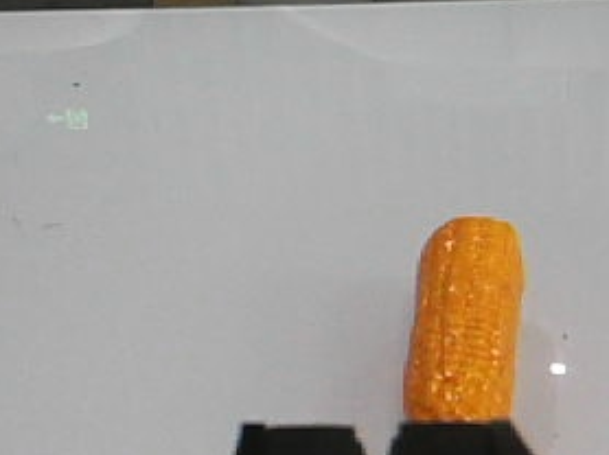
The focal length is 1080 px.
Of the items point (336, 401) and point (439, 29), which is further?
point (439, 29)

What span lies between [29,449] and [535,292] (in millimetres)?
222

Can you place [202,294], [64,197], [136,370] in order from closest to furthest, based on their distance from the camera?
[136,370] → [202,294] → [64,197]

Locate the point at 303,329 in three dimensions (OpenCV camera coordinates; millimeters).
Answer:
(0, 44, 467)

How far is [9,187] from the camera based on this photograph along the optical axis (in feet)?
2.04

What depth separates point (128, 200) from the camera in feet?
1.95

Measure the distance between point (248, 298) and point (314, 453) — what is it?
1.249 ft

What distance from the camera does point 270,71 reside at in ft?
2.49

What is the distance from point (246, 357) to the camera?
0.45m

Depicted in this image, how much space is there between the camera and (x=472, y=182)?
580 mm

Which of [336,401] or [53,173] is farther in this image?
[53,173]

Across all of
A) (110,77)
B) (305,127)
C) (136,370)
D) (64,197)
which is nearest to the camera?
(136,370)

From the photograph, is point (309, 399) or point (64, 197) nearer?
point (309, 399)

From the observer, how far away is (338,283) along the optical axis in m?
0.50

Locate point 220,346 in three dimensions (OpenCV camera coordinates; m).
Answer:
(-0.036, 0.051, 0.460)

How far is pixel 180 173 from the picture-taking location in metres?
0.62

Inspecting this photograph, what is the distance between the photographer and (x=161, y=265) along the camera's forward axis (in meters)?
0.53

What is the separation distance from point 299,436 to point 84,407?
0.33m

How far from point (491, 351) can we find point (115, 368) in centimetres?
16.1

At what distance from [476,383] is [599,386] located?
7.1 cm

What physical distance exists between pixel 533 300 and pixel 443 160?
156mm

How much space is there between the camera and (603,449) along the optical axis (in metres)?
0.38

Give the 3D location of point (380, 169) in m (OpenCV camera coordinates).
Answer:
(0.043, -0.033, 0.603)
